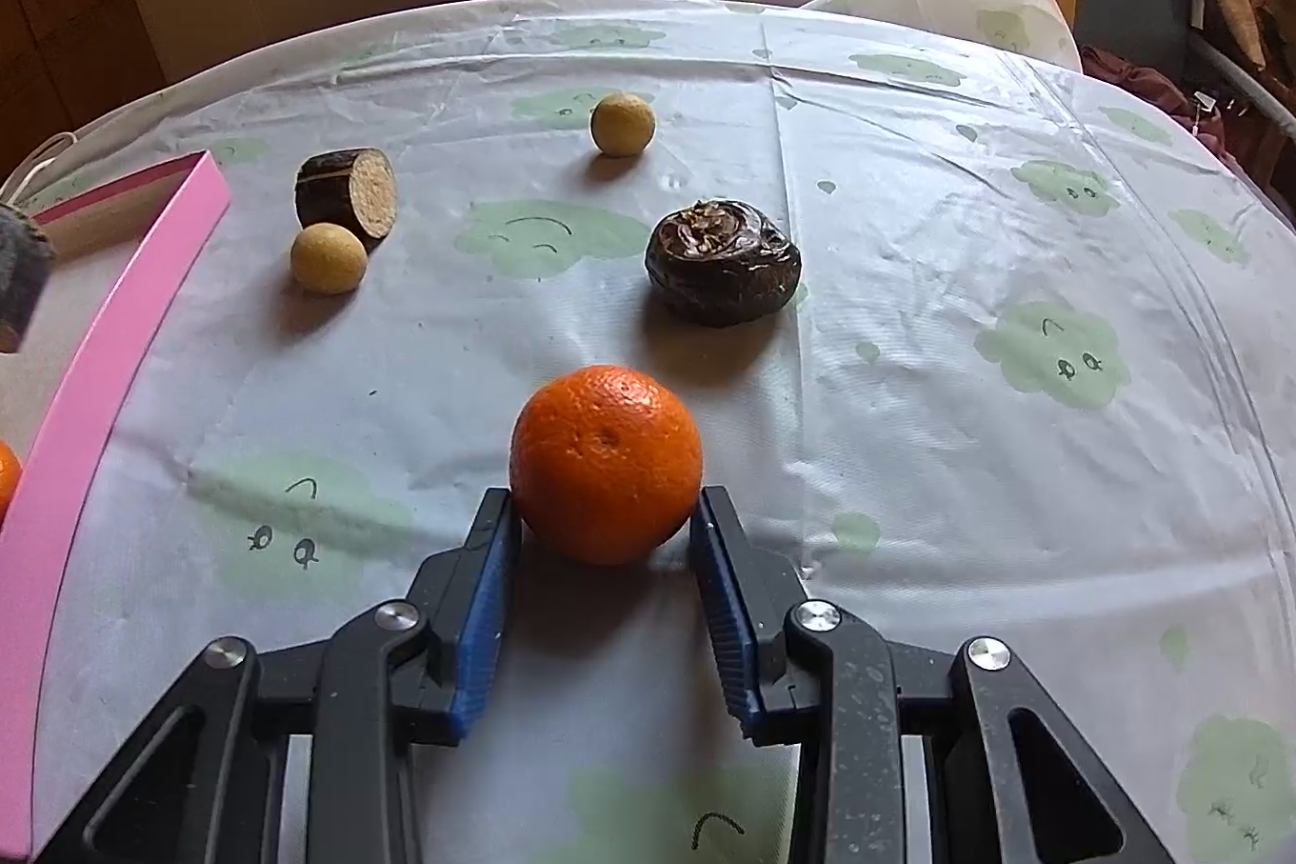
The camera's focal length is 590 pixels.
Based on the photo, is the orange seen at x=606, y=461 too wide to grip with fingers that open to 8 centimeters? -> no
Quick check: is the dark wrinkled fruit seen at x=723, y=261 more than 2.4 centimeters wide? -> yes
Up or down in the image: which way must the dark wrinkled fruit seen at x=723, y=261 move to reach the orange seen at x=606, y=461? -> down
